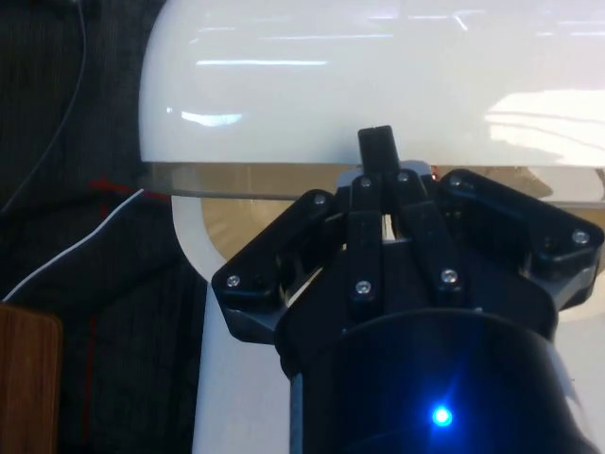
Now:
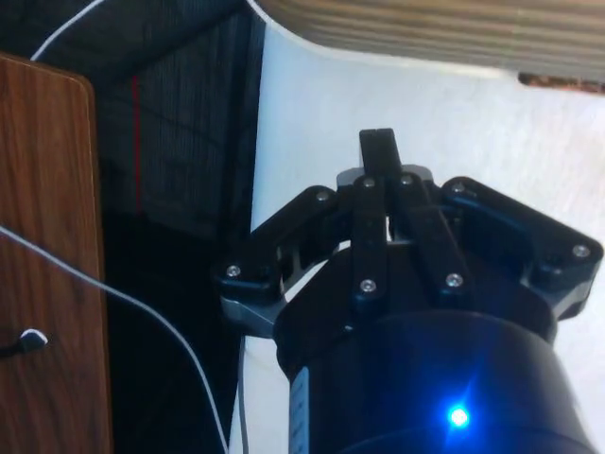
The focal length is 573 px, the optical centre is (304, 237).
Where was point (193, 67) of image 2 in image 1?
[146, 301]
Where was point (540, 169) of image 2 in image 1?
hidden
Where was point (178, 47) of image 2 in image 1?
[135, 288]
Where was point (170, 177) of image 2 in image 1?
[119, 404]
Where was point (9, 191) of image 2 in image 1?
out of view
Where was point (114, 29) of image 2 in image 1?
[77, 272]
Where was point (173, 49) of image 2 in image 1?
[131, 290]
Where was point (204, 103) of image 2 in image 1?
[155, 332]
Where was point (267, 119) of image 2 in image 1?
[204, 342]
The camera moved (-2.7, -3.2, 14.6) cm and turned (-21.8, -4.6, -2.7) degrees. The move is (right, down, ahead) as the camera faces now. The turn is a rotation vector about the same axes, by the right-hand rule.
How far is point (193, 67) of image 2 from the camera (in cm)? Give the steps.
Match in image 1: (146, 301)
Lens distortion: small
With the camera's turn undone = (146, 301) rotated by (21.8, 4.6, 2.7) degrees = (193, 73)
Parallax in y = 73 - 67 = 6 px, too small to triangulate
Depth by eye ≈ 132.8 cm
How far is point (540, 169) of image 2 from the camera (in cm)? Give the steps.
Match in image 1: hidden, so can't triangulate
Depth by eye ≈ 43.7 cm
